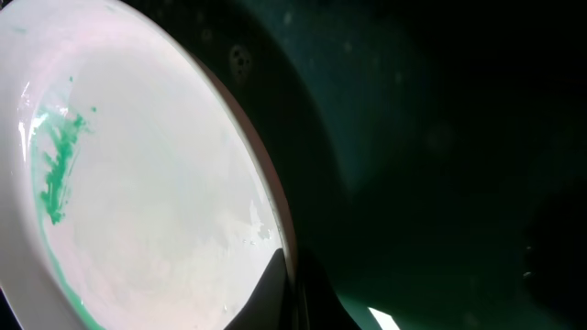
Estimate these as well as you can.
1. What's the depth to the plate at (156, 183)? A rough figure will do. Say it as you would aloud.
Five inches.
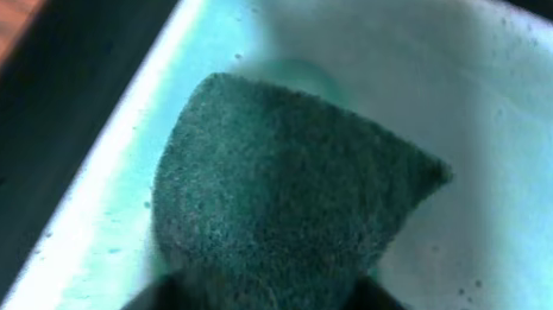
2. What's the depth to the dark green sponge at (275, 195)? A rough figure will do. Say it as you would aloud.
Three inches.
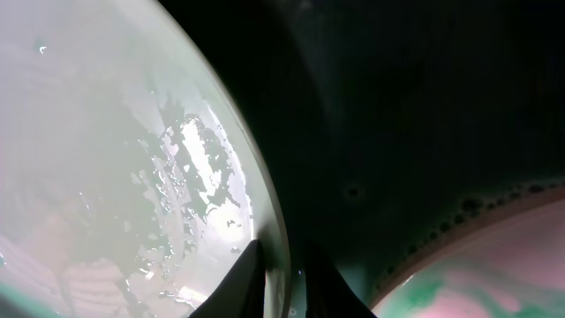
3. What's the depth to the mint-green plate at (132, 159)? A rough figure will do. Say it as you would aloud.
Four inches.
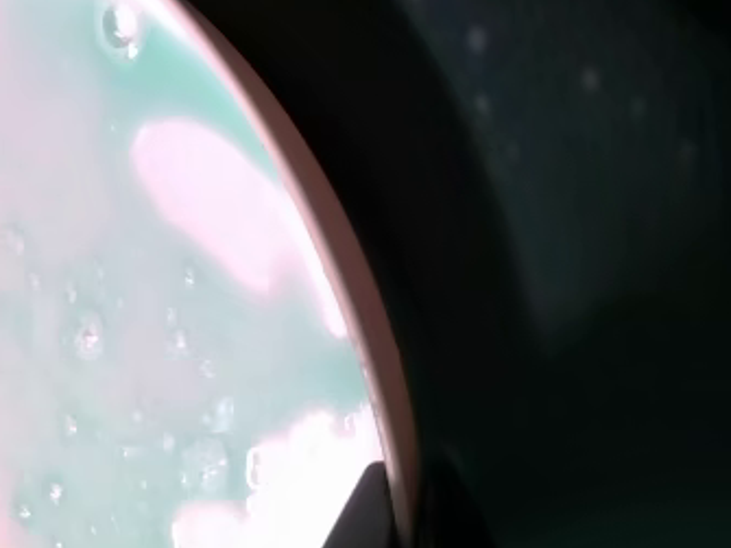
4. What's the depth to the point at (284, 256)? A rough figure will do. Say it as you would aloud.
Four inches.
